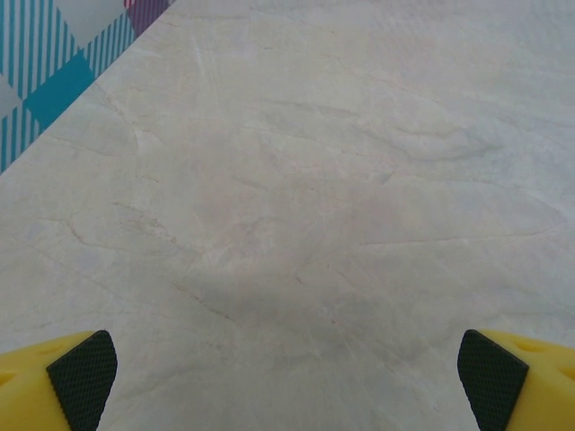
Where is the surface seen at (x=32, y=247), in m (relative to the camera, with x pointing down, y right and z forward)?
(0.018, -0.149, 0.209)

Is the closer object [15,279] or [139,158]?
[15,279]

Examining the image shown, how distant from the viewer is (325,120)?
0.846ft

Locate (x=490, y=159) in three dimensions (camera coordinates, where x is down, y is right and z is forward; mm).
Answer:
(-37, 136, 227)

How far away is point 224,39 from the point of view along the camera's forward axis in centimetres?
33.4

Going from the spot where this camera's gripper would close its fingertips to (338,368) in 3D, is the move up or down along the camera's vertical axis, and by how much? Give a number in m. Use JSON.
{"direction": "down", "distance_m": 0.034}

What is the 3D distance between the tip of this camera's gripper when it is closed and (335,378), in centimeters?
7.9

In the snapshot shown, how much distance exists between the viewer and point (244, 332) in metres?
0.17

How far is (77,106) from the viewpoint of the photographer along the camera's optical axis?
0.29 meters

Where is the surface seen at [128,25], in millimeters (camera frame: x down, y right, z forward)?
(-225, -181, 410)

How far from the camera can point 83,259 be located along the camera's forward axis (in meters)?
0.20

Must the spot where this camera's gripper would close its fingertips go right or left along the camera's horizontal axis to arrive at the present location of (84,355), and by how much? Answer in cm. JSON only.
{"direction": "left", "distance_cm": 4.7}

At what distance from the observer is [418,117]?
255mm

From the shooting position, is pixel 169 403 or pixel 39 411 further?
pixel 169 403

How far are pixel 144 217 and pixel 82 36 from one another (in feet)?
0.85

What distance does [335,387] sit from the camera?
156 millimetres

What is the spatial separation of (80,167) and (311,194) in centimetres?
16.3

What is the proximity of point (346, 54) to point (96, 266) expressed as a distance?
0.847 feet

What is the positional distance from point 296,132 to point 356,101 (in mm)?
56

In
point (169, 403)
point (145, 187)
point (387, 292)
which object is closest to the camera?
point (169, 403)

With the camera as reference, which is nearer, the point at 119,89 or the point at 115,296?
the point at 115,296

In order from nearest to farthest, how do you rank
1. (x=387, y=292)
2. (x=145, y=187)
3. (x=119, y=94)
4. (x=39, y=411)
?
(x=39, y=411) < (x=387, y=292) < (x=145, y=187) < (x=119, y=94)

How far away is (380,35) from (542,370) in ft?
1.06

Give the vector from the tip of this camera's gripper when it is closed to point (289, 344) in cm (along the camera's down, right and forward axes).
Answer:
(2.6, 0.3, 7.5)

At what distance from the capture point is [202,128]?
0.857 feet

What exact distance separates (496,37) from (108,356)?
0.38 metres

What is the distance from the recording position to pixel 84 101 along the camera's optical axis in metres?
0.29
